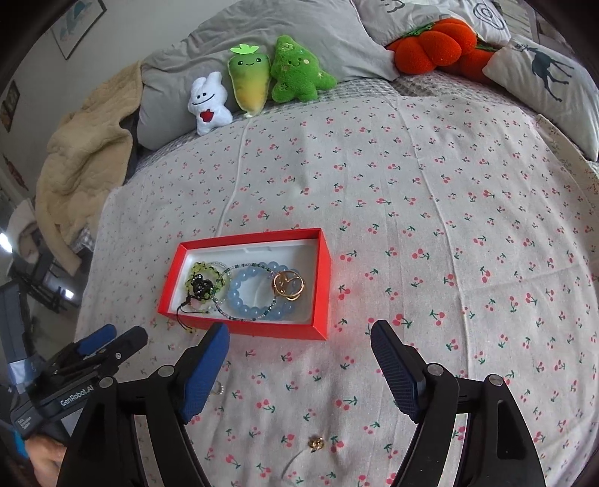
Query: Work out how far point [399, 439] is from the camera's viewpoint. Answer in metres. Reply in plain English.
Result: Point [399, 439] sits about 0.139 metres away.
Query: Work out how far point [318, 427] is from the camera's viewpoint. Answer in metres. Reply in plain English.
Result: Point [318, 427] sits about 0.167 metres away.
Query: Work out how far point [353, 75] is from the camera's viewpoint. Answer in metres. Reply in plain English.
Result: Point [353, 75] sits about 0.490 metres away.
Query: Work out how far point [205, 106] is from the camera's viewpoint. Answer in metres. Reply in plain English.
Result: Point [205, 106] sits about 0.475 metres away.
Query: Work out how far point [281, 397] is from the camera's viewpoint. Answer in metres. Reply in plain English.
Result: Point [281, 397] sits about 0.192 metres away.
